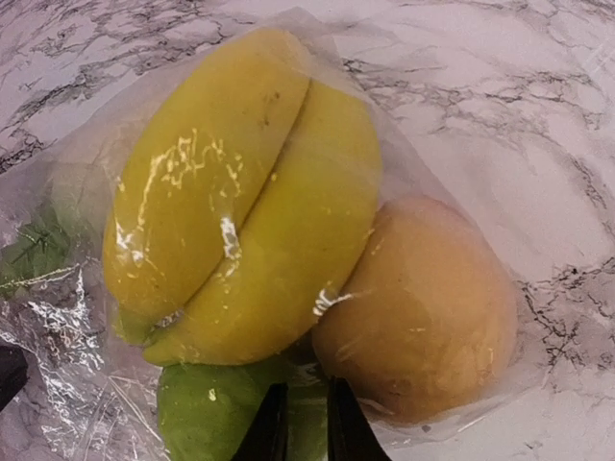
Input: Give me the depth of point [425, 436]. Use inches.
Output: 5.4 in
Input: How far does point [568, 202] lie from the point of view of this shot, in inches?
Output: 6.3 in
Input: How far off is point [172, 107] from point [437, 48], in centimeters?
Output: 19.3 cm
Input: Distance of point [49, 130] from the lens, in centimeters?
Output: 19.8 cm
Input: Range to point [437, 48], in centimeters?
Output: 18.9 cm
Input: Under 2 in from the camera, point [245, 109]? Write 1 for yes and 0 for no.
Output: 0
